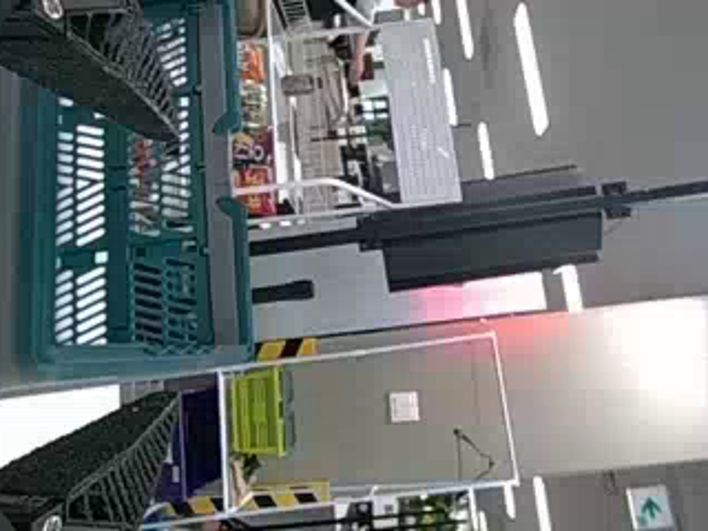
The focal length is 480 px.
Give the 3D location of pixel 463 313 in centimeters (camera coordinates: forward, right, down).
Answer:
(219.8, 50.5, 21.9)

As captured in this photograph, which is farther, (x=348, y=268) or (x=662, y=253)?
(x=662, y=253)

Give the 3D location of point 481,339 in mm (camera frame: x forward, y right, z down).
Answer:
(2144, 574, 333)

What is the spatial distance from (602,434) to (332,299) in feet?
4.326

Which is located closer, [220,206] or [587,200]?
[220,206]

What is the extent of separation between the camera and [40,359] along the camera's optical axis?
21.8 cm

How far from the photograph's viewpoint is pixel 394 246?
1538 mm

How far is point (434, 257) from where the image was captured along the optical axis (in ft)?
5.083

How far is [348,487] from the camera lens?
204.3 centimetres

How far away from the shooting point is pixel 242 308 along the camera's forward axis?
0.514m

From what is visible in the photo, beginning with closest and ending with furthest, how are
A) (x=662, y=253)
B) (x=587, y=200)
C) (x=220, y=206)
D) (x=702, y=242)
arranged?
(x=220, y=206) < (x=587, y=200) < (x=702, y=242) < (x=662, y=253)

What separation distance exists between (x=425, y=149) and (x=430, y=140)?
0.114ft

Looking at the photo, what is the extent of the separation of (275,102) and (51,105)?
4.111 feet

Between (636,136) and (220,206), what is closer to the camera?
(220,206)

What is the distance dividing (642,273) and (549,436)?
142.4 cm

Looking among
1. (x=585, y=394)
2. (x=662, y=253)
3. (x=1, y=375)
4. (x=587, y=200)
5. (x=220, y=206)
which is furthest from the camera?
(x=662, y=253)

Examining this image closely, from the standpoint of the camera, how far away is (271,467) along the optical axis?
7.071 feet

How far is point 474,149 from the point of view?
6.258 m

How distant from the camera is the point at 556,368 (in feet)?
6.838

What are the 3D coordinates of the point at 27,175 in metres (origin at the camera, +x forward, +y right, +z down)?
(0.231, -0.154, -0.042)

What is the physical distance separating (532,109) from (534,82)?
0.954ft

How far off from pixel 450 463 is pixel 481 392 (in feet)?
1.084

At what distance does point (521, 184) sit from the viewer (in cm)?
157.0
